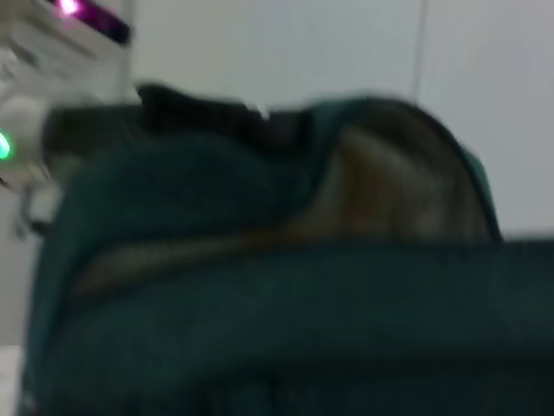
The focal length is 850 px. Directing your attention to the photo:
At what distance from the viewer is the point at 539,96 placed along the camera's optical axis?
0.645 metres

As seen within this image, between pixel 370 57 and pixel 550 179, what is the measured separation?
243 millimetres

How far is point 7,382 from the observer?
0.697 m

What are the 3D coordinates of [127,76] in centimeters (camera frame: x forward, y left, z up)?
(131.4, 23.0, 20.2)

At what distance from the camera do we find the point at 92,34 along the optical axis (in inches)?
18.56

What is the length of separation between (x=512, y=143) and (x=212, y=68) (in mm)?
506

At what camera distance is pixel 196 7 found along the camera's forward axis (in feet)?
3.665

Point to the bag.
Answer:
(344, 360)

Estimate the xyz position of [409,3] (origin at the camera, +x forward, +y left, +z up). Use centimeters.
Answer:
(76.9, -11.6, 18.0)

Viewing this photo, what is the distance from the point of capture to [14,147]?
0.458 meters

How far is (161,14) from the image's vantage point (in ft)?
3.965

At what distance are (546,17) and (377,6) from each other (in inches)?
7.95

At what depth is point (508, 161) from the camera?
0.671m

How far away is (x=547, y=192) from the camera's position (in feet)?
2.096

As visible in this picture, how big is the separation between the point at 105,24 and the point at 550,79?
33.4cm
